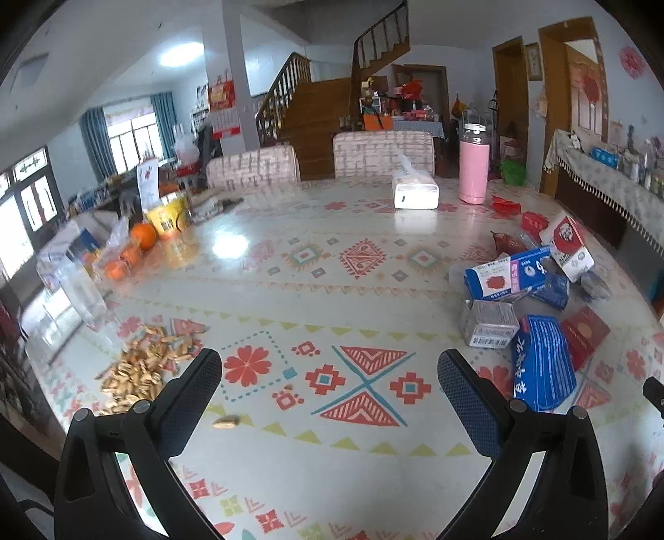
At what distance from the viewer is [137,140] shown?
14.477 ft

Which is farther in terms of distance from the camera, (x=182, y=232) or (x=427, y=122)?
(x=427, y=122)

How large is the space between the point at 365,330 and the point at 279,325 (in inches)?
3.95

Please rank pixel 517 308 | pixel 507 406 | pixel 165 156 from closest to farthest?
1. pixel 507 406
2. pixel 517 308
3. pixel 165 156

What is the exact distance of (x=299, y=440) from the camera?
17.8cm

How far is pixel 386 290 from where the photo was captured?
1.042ft

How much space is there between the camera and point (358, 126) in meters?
2.43

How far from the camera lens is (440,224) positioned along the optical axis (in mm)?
445

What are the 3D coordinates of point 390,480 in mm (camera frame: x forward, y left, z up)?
(141, -44, -151)

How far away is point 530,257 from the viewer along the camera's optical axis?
23.6 cm

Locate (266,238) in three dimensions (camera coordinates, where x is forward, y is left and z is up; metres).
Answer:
(0.479, 0.125, 0.073)

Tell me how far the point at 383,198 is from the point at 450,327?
40.4cm

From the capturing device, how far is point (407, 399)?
0.20 meters

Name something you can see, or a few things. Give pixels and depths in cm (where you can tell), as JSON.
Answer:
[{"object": "blue carton", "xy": [508, 278], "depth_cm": 23.5}, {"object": "red-and-white carton", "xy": [569, 245]}, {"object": "white tissue pack", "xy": [417, 189], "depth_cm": 47.8}, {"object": "pink bottle", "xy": [473, 175], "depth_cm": 46.5}, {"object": "patterned table", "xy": [373, 299], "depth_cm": 30.7}, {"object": "grey barcode box", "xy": [490, 324], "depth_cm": 20.2}]

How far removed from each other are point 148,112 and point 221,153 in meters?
4.94

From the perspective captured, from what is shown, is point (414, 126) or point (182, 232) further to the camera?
point (414, 126)

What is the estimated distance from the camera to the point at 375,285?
0.33 m

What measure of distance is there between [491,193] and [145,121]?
299.32 inches
